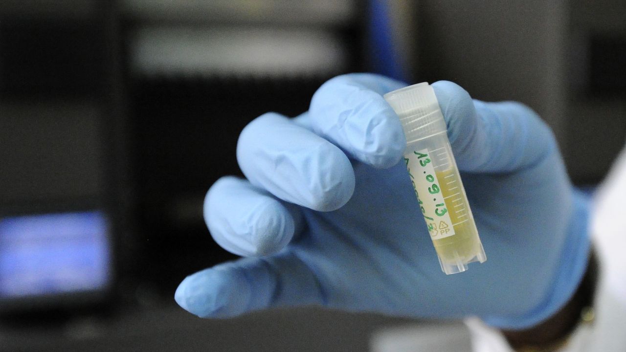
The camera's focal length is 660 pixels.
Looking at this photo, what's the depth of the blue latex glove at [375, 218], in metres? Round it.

~0.19 m.

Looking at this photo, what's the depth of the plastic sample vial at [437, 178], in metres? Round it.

~0.16 m.

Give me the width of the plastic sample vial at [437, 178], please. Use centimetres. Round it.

~1 cm.

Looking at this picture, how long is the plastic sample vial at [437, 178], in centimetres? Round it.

~5 cm.

